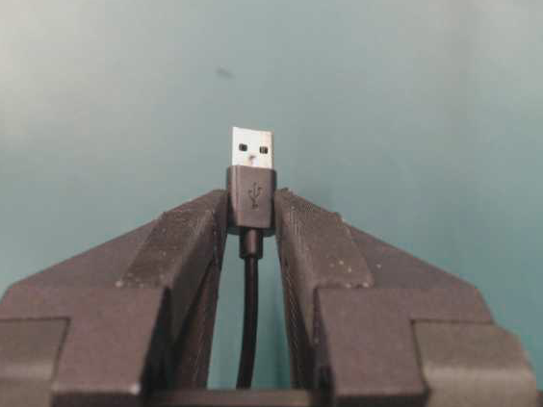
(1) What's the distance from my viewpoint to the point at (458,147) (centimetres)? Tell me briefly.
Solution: The camera is separated from the point at (458,147) by 17.0 cm.
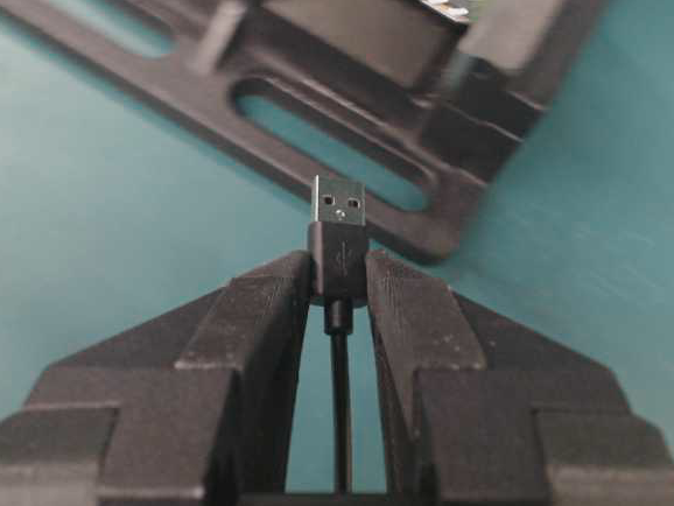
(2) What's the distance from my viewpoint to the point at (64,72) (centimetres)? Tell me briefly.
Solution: The camera is separated from the point at (64,72) by 23.3 cm.
